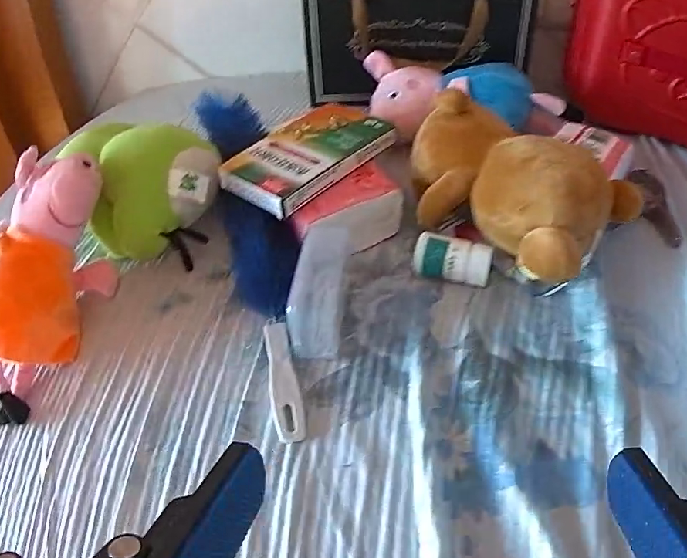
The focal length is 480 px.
The point at [162, 492] lies at roughly 27.1cm from the camera.
Of the two, the point at [659, 550] and the point at [337, 255], the farther is the point at [337, 255].
Between the point at [471, 268] and the point at [401, 499], the greater distance from the camera belongs to the point at [471, 268].
